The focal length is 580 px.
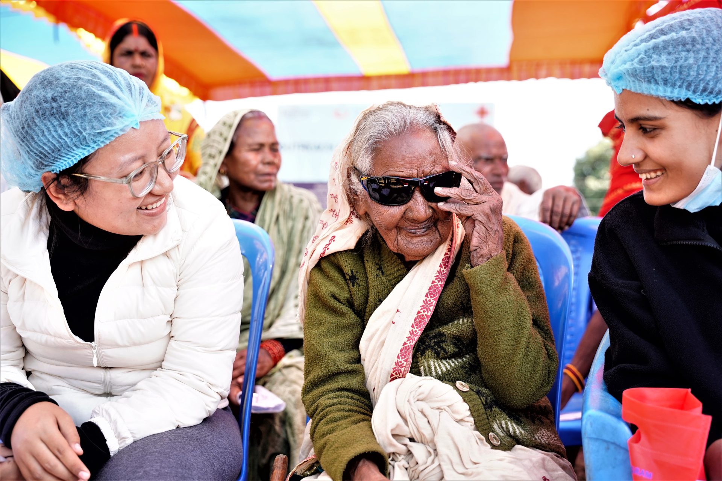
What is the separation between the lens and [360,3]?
580cm

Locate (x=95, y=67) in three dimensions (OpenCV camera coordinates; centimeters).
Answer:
(-89, -58, 194)

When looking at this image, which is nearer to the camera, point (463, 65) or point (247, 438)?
point (247, 438)

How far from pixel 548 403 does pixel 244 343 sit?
1.78 meters

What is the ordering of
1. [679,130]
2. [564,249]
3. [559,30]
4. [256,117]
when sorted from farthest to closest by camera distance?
1. [559,30]
2. [256,117]
3. [564,249]
4. [679,130]

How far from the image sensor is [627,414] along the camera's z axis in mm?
1413

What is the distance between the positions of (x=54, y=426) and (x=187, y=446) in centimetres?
40

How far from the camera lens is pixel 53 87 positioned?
1834 millimetres

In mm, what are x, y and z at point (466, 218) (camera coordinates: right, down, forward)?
(355, -73, 1938)

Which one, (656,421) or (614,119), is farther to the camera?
(614,119)

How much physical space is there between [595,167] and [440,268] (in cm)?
894

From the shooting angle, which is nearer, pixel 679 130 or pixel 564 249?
pixel 679 130

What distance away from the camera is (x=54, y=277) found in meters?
2.03

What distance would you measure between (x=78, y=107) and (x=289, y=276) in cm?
199

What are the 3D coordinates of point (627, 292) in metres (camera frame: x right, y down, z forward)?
(0.83, 0.16, 1.79)

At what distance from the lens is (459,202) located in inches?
76.6

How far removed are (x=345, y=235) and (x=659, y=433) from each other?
119 cm

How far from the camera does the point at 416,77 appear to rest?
7371mm

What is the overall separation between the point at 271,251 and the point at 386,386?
0.92 m

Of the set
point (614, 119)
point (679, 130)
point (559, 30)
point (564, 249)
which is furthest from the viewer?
point (559, 30)

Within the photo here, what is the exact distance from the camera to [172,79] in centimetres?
651

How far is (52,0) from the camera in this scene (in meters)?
5.37

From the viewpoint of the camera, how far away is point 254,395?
2922mm
